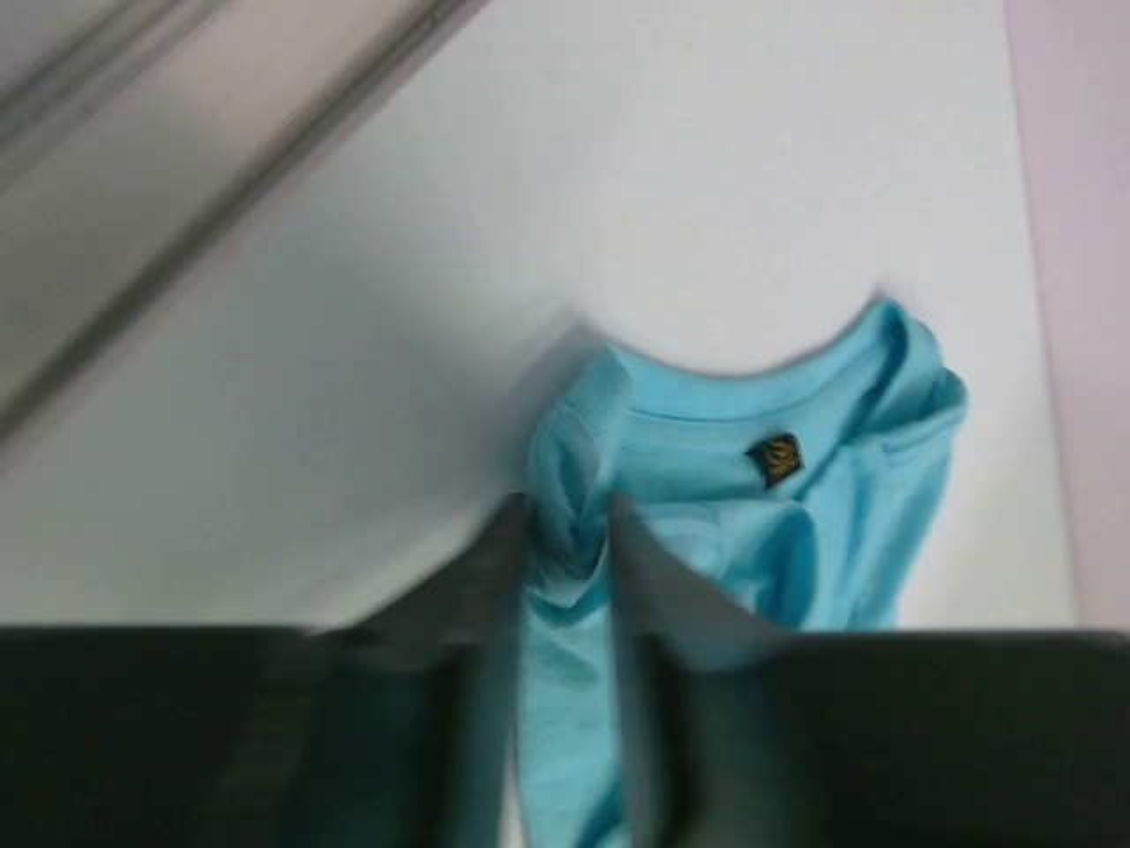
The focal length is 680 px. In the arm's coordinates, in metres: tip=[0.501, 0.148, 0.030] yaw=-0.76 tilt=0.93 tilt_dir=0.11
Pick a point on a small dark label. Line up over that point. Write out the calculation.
Small dark label: at (774, 454)
Spot straight below the gripper: (573, 497)
Error right in the picture ≈ 0.092 m
Error up in the picture ≈ -0.010 m (measured in the arm's xy plane; from this camera angle, the point appears above the landing spot)
Picture right, in the arm's axes = (cos(yaw), sin(yaw)) = (cos(-0.76), sin(-0.76)) = (0.725, -0.689)
Picture up, in the arm's axes = (-sin(yaw), cos(yaw)) = (0.689, 0.725)
Move = error right × picture right + error up × picture up = 0.092 × (0.725, -0.689) + (-0.010) × (0.689, 0.725) = (0.060, -0.071) m
Target = tip + move = (0.501, 0.148) + (0.060, -0.071) = (0.561, 0.077) m
Distance to move = √(0.060² + (-0.071)²) = 0.093 m
Lined up already (within 0.02 m)? 0.093 ≥ 0.02, so no
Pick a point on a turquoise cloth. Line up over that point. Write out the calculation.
Turquoise cloth: at (814, 552)
Spot straight below the gripper: (573, 497)
Error right in the picture ≈ 0.108 m
Error up in the picture ≈ -0.046 m
Picture right, in the arm's axes = (cos(yaw), sin(yaw)) = (cos(-0.76), sin(-0.76)) = (0.725, -0.689)
Picture up, in the arm's axes = (-sin(yaw), cos(yaw)) = (0.689, 0.725)
Move = error right × picture right + error up × picture up = 0.108 × (0.725, -0.689) + (-0.046) × (0.689, 0.725) = (0.047, -0.108) m
Target = tip + move = (0.501, 0.148) + (0.047, -0.108) = (0.548, 0.040) m
Distance to move = √(0.047² + (-0.108)²) = 0.118 m
Lined up already (within 0.02 m)? 0.118 ≥ 0.02, so no
